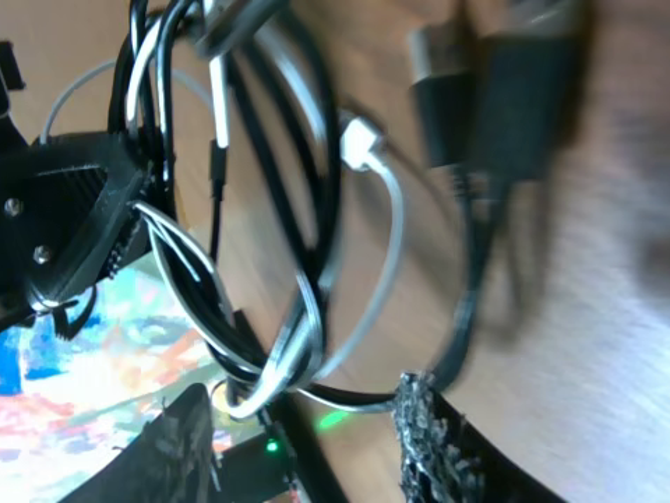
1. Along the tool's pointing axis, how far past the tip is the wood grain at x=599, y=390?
Close to 0.8 cm.
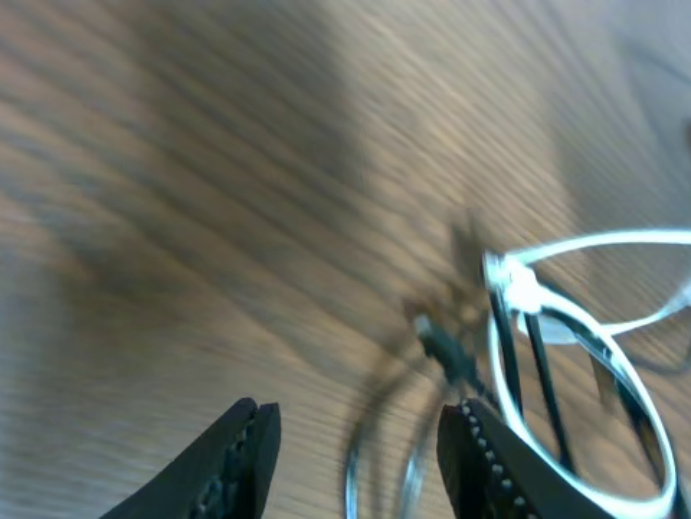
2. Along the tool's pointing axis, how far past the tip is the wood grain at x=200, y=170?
Close to 8.1 cm.
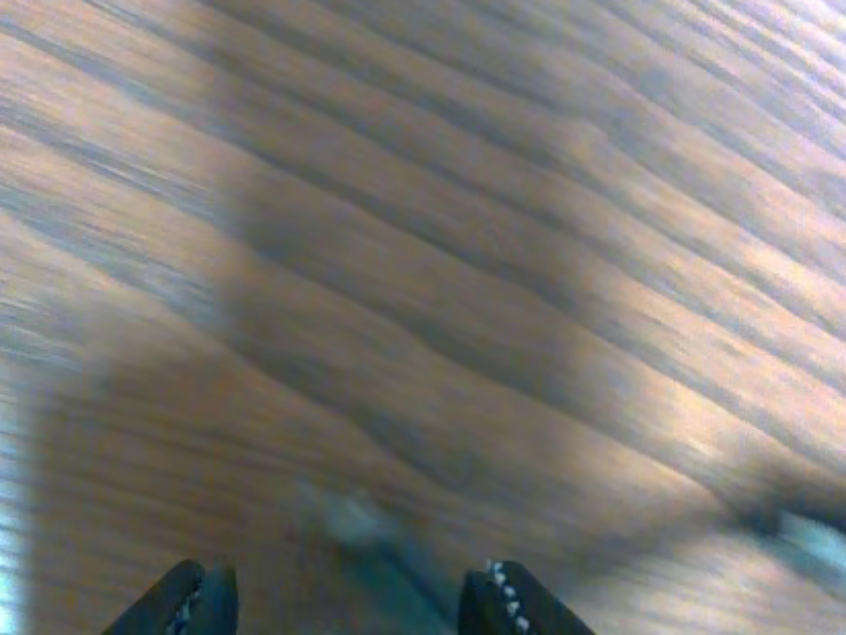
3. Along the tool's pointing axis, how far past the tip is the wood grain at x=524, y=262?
Close to 4.3 cm.
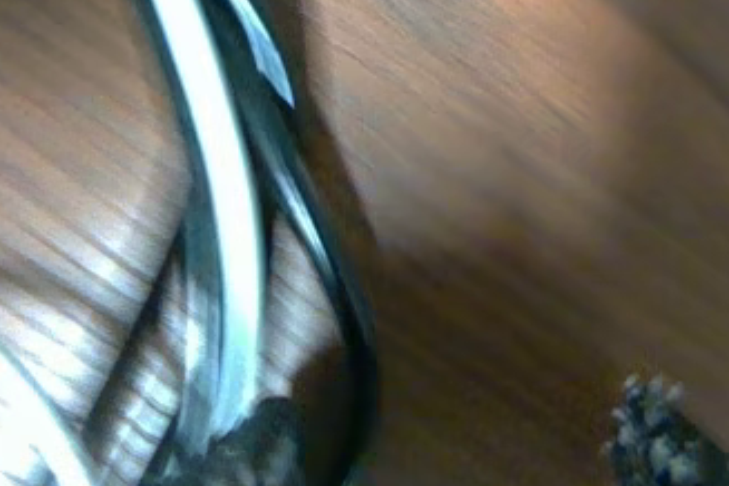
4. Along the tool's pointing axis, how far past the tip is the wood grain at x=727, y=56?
Close to 2.7 cm.
